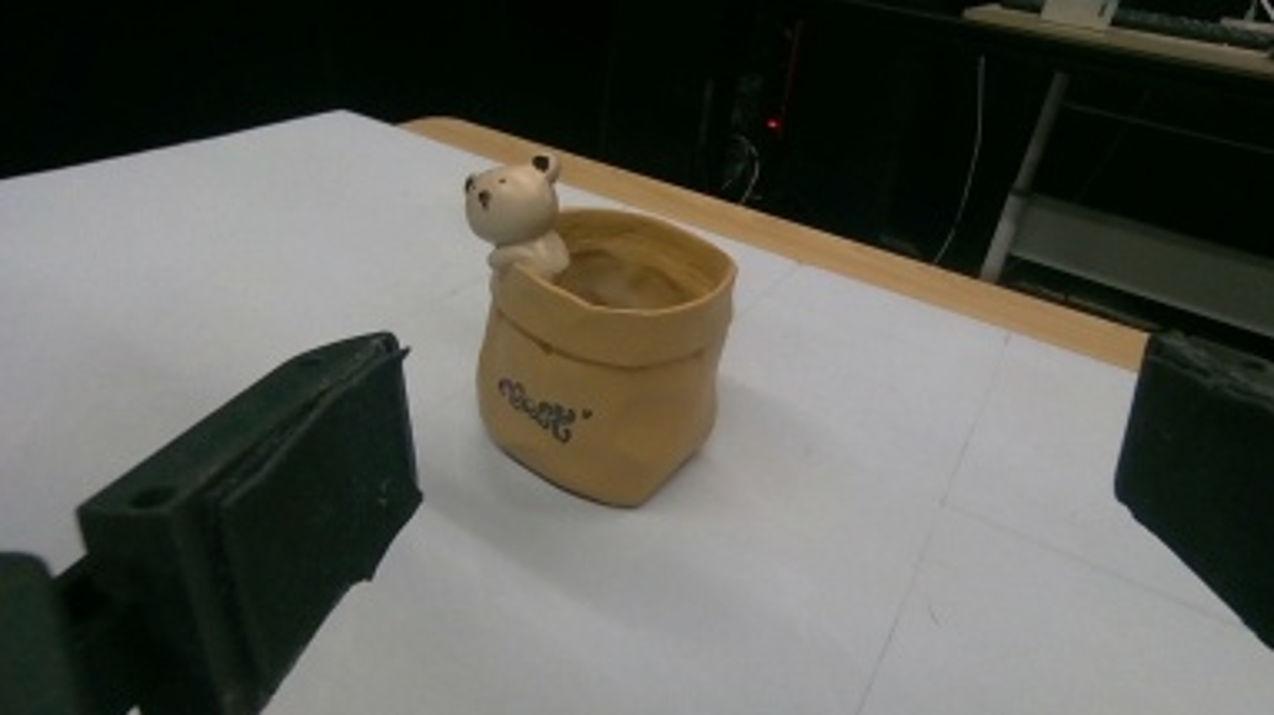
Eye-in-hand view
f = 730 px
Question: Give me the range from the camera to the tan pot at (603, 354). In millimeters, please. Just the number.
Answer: 210

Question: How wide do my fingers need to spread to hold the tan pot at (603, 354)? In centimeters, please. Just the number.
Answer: 7.6

